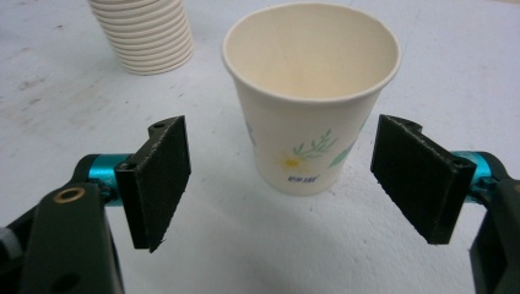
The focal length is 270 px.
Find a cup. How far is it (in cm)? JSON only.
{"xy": [310, 53], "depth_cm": 14.1}
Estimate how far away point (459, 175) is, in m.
0.067
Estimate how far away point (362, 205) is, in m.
0.148
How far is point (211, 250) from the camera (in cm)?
13.7
